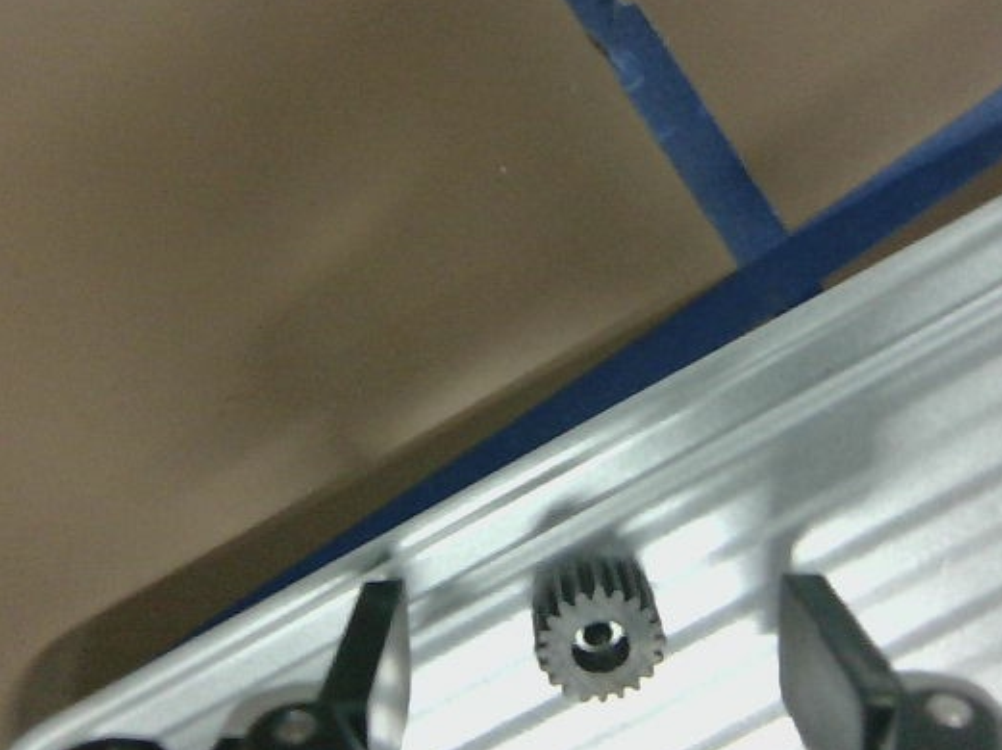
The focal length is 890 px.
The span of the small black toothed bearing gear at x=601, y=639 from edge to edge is 2.0 cm.
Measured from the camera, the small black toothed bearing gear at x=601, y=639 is 14.9 cm away.
